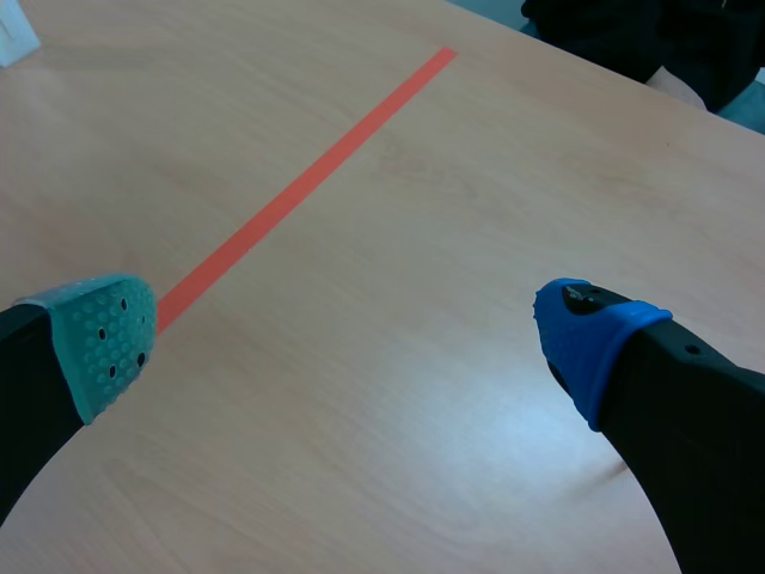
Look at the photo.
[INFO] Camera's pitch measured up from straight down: 31 deg
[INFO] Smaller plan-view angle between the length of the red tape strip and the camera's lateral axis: 56 deg
